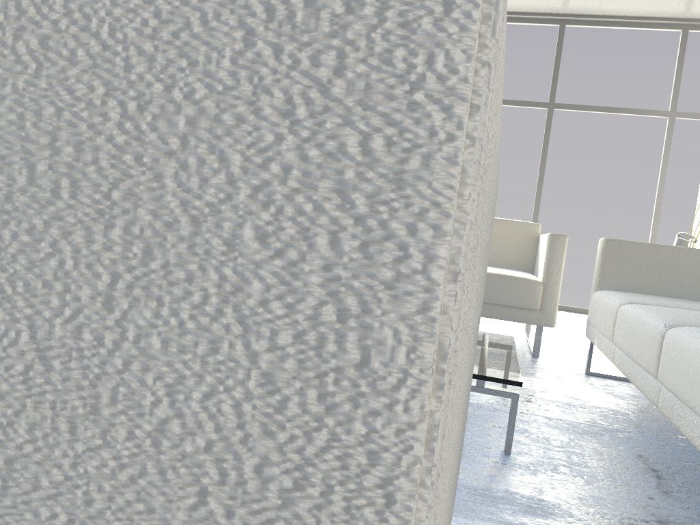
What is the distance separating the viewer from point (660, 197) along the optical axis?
503 cm

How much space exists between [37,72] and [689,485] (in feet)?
5.39

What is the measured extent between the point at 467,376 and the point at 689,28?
5.64 meters

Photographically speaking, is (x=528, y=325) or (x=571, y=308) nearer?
(x=528, y=325)

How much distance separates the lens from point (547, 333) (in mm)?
3717

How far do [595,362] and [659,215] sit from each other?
2.67 m

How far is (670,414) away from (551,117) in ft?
14.0

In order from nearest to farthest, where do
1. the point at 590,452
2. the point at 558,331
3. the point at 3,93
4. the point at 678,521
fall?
the point at 3,93
the point at 678,521
the point at 590,452
the point at 558,331

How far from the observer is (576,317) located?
16.0 ft

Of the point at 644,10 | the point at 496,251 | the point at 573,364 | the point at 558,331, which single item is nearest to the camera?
the point at 573,364

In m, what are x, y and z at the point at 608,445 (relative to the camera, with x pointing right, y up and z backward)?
(0.70, -0.50, -1.65)

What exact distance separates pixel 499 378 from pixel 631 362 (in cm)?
58

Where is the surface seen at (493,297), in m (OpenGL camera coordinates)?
(0.68, -0.16, -2.87)

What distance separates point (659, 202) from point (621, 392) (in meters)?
3.25

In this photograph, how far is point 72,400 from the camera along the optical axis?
0.18m

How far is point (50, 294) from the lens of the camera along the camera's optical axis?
0.18m

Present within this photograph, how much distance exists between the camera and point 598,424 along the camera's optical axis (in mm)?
1846

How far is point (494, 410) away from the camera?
1.86 meters

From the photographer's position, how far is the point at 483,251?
364 millimetres

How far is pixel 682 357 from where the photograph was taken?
1.29 meters

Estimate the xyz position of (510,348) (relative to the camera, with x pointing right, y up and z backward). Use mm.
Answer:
(503, -268, -1894)

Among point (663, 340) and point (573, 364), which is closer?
point (663, 340)
